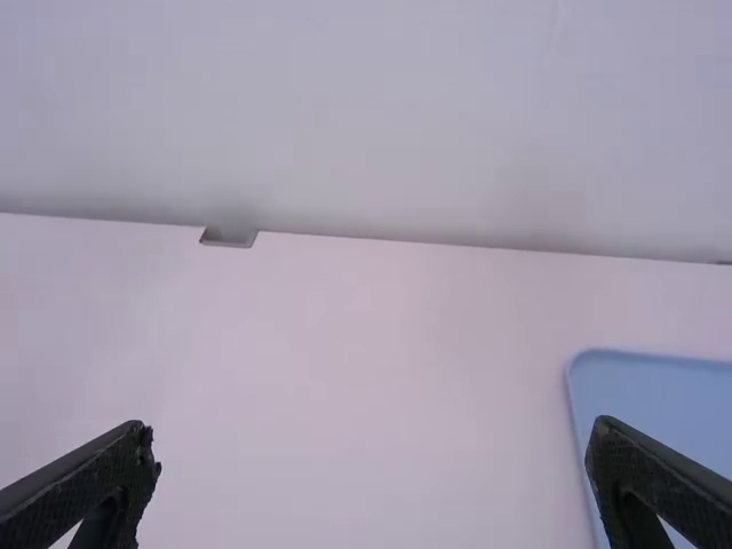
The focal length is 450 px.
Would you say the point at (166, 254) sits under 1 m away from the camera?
Yes.
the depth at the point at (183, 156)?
The camera is 0.498 m from the point at (183, 156).
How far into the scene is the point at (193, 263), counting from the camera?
The point at (193, 263) sits about 0.495 m away.
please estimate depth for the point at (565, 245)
It's about 0.513 m away.
